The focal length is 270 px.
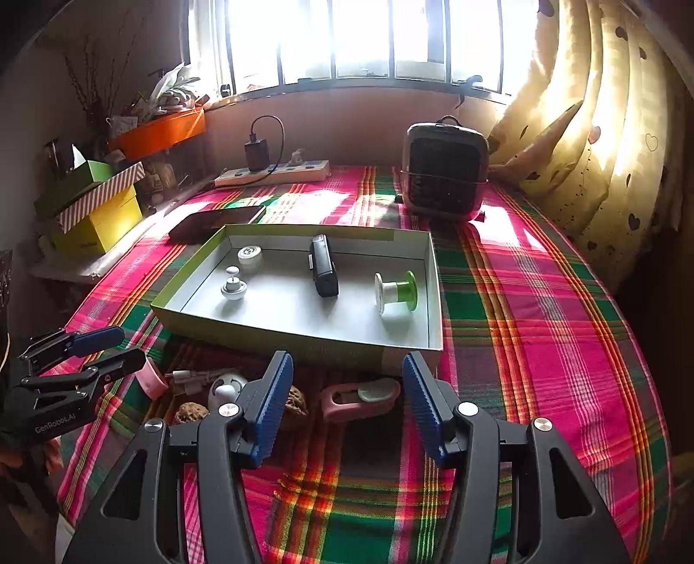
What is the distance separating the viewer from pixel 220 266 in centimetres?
29.2

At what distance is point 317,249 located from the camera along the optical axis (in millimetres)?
256

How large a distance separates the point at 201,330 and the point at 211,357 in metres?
0.025

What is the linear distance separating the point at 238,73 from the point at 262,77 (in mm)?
79

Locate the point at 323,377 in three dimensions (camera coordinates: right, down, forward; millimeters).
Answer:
(-15, 63, 186)

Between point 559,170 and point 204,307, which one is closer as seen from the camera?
point 204,307

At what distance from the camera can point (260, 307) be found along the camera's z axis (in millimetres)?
240

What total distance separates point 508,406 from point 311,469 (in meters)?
0.142

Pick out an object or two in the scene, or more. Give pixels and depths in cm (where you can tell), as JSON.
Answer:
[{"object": "pink holder", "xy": [359, 397], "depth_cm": 15.4}, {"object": "curtain", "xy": [585, 152]}, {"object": "walnut", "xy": [295, 403], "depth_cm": 14.7}, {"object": "shallow open box", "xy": [269, 334], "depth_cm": 17.4}]

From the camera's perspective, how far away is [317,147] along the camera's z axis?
23.82 inches

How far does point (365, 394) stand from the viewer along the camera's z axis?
0.496 feet

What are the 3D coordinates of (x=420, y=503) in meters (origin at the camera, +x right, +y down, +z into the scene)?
(0.043, 0.123, 0.114)

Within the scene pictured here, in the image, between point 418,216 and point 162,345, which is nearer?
point 162,345

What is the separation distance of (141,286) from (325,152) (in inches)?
20.71

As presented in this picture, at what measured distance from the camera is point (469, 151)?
0.278 metres

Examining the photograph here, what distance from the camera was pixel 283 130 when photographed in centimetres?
57.4

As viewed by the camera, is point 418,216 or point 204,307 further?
point 418,216

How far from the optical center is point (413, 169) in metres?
0.324
